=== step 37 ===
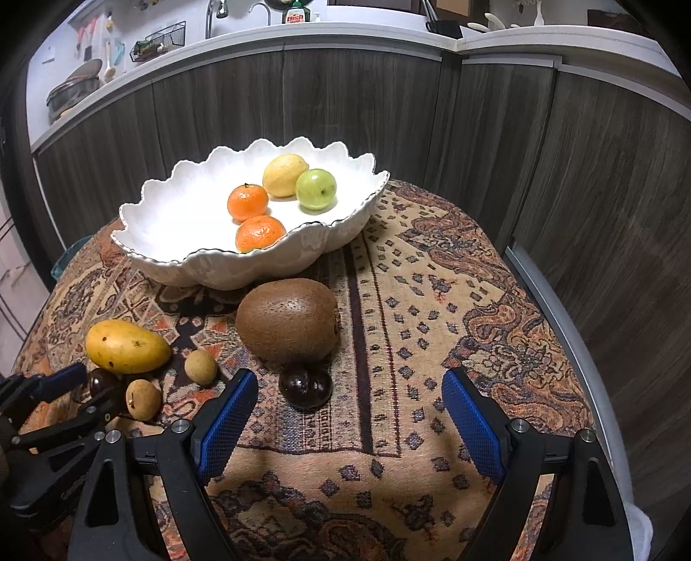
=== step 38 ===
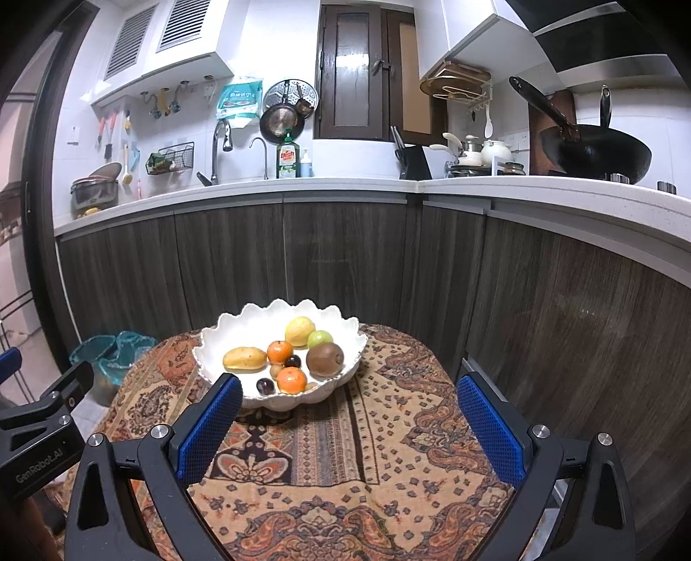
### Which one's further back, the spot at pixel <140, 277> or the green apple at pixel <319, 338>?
Farther: the spot at pixel <140, 277>

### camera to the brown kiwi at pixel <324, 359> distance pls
39.4 cm, roughly.

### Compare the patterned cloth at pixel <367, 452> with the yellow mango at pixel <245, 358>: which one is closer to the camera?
Closer: the patterned cloth

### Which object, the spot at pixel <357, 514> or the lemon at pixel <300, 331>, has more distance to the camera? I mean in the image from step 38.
That's the lemon at pixel <300, 331>.

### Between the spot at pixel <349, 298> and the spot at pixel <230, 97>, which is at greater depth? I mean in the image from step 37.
The spot at pixel <230, 97> is more distant.

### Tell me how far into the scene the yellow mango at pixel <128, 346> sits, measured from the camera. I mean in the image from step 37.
About 12.5 cm.

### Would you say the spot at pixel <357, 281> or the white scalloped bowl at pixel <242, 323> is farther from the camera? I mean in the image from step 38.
The spot at pixel <357, 281> is farther.

